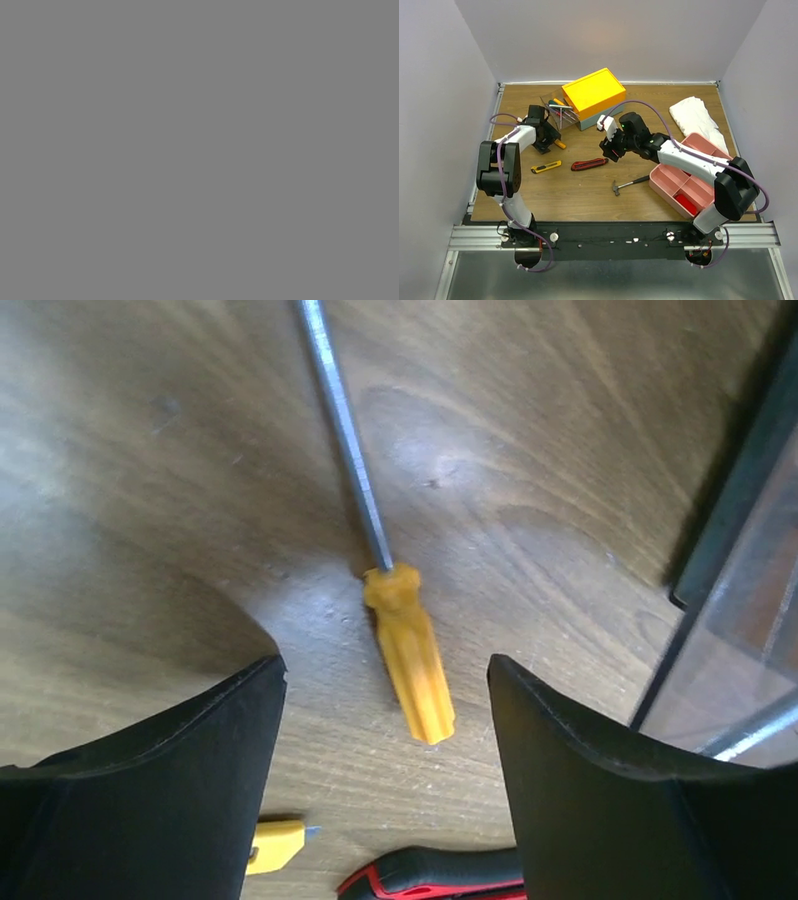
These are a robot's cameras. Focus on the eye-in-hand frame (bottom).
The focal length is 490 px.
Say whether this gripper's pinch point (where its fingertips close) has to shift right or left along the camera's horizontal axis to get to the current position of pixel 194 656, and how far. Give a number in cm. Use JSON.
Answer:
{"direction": "left", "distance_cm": 5.4}

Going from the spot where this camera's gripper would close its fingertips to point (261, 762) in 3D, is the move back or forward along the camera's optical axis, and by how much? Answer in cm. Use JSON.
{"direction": "back", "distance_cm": 1.9}

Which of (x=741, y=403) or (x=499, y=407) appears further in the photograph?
(x=741, y=403)

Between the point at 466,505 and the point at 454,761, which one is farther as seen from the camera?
the point at 454,761

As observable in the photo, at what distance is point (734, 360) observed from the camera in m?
0.161

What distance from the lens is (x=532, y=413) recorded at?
0.143 meters

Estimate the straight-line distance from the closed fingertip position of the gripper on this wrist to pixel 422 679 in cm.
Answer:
1.6

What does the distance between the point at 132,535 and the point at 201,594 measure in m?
0.023

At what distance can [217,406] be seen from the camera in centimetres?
11.1

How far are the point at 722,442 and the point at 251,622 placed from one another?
0.178m

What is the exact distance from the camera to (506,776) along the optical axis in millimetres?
127

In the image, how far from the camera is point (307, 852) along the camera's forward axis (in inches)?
8.14

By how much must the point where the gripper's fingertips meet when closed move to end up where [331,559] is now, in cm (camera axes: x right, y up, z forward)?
(-1.4, 3.2, -0.8)

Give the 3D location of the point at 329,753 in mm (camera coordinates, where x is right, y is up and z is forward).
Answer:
(-27, -55, 182)

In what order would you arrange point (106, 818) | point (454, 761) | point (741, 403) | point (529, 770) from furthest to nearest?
point (454, 761) > point (741, 403) > point (529, 770) > point (106, 818)

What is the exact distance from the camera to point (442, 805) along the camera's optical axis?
8.94 inches

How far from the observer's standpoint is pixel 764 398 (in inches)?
6.77

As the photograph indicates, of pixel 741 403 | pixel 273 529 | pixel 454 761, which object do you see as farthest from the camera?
pixel 454 761

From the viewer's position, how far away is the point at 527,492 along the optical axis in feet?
0.512

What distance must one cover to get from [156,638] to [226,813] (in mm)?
54

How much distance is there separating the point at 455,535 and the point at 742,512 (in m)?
0.116

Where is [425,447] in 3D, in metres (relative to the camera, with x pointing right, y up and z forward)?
(0.007, 0.044, 0.135)

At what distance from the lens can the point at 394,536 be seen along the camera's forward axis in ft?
0.479

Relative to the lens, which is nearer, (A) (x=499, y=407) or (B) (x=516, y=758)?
(B) (x=516, y=758)

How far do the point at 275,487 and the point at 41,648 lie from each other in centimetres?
7.3

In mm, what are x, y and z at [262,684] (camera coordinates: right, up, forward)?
(-38, -21, 132)

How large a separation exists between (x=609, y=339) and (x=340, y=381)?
8.2 centimetres
